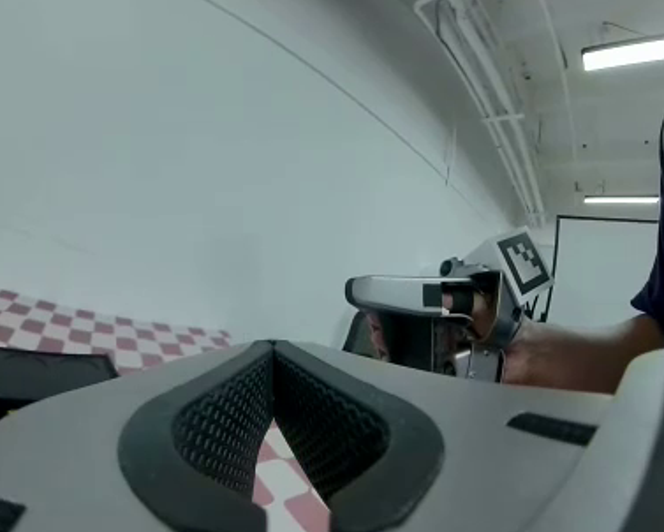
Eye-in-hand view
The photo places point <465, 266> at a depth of 0.26 metres.
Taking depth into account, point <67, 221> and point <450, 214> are 2.75 metres apart.
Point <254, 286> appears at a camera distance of 1.16 metres.
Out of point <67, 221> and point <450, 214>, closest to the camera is point <67, 221>.
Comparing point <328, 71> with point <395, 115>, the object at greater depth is point <395, 115>.
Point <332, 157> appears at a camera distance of 1.35 metres.
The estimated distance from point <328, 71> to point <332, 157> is 0.51 metres.
